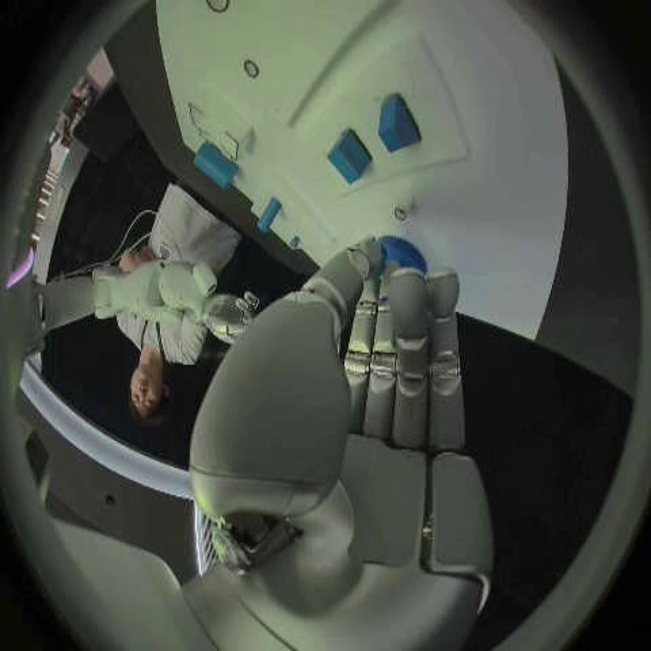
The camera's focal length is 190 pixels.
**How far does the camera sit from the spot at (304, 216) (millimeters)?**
221 mm

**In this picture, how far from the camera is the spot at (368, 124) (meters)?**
0.075 m

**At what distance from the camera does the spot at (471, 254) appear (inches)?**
4.5 in

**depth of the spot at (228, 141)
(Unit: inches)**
4.9 in

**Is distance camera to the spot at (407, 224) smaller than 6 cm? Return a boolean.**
False

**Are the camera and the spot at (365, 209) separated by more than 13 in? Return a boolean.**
False

